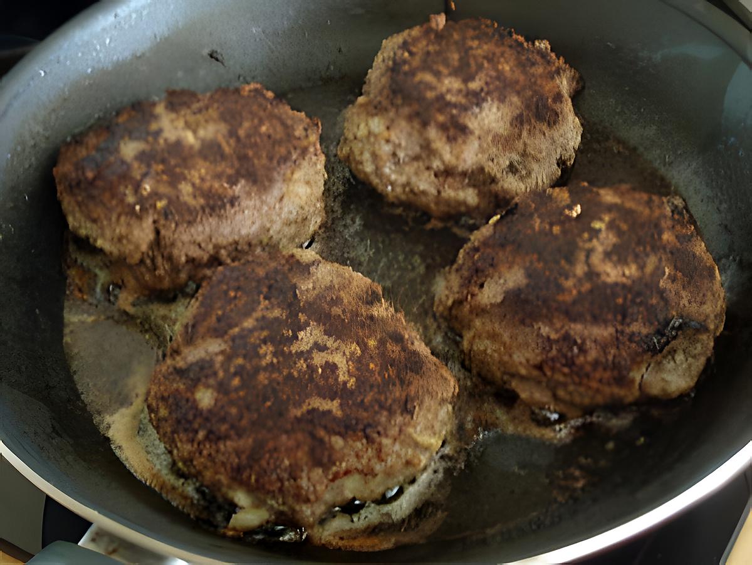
Q1. Width of the breaded patty seen at 302,399 greater than 140mm? Answer yes or no.
A1. No.

Q2. Depth of the breaded patty seen at 302,399 from the viewer (mm)?
A2. 294mm.

